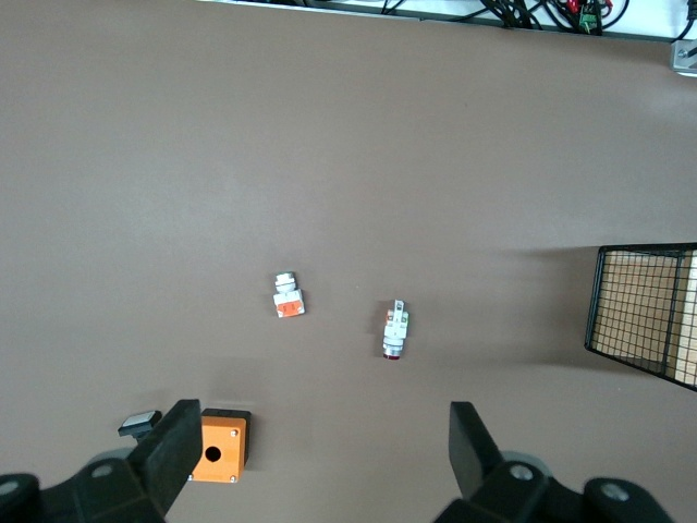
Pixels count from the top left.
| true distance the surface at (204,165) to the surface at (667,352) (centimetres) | 64.6 |
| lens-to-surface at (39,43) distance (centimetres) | 60.6 |
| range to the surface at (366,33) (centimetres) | 61.4 |
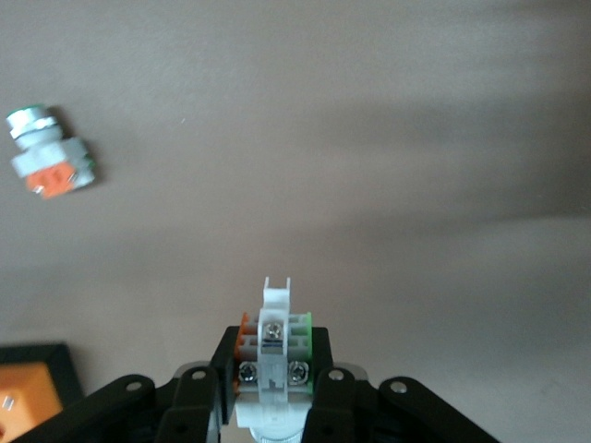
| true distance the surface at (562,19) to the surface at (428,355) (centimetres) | 30.2 |
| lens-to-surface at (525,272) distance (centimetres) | 32.7 |
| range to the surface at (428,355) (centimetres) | 35.7 |
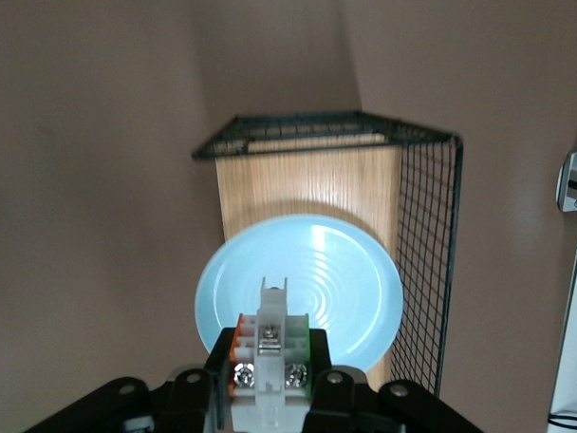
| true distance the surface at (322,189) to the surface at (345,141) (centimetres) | 4.4 |
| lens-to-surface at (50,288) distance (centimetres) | 49.9 |
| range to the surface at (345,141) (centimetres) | 30.0 |
